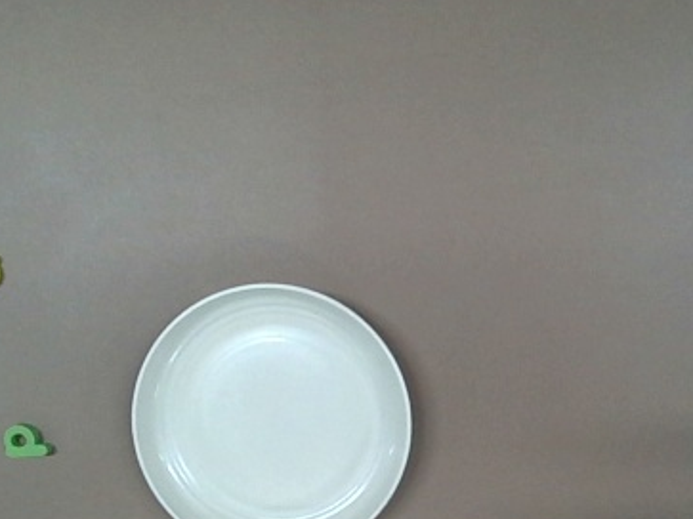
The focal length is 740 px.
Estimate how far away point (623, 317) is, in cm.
52.6
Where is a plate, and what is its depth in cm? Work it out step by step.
Position in the image: (270, 399)
Edge pixels: (175, 518), (368, 325)
Size in pixels = √((368 - 175)² + (518 - 325)²) = 273 px
True size ≈ 19.9 cm
Distance from the camera = focal length · true size / size in pixels = 740 · 19.9 / 273 = 53.9 cm
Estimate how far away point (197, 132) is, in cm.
52.3
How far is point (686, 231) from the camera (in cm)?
51.7
